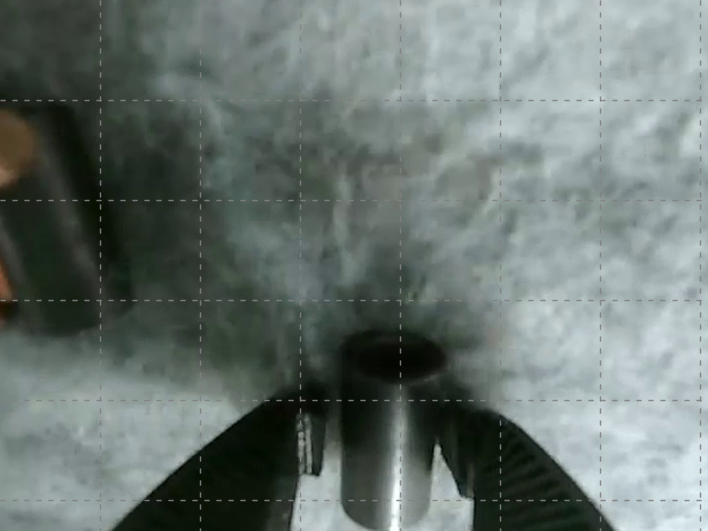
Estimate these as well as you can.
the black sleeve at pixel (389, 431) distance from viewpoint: 10 centimetres
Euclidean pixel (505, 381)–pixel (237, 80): 7 centimetres
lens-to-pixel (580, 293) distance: 10 centimetres
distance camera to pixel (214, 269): 11 centimetres
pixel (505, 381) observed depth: 11 centimetres
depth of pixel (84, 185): 10 centimetres
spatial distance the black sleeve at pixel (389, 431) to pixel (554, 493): 3 centimetres
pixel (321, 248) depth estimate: 10 centimetres
